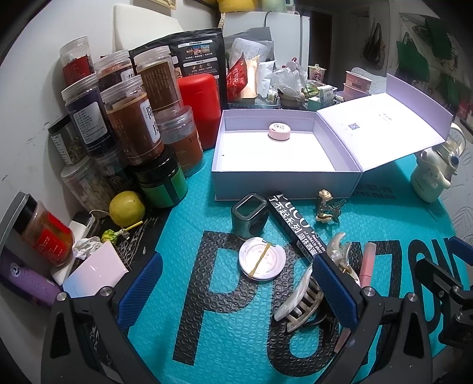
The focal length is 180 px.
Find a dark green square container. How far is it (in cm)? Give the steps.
Pixel: (249, 216)
Endpoints: (248, 194), (251, 237)
Size in the image = sqrt((251 - 248)^2 + (237 - 194)^2) = 43 px
True size ≈ 5.3 cm
Depth = focal length * true size / size in the image = 180 * 5.3 / 43 = 22.2 cm
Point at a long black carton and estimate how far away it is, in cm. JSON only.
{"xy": [296, 224], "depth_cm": 21.9}
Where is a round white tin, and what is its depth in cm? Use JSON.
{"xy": [262, 261], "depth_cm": 19.7}
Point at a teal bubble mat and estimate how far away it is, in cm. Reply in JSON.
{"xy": [237, 339], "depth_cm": 14.7}
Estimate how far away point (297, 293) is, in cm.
15.5
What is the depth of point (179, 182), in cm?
26.4
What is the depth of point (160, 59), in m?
0.19
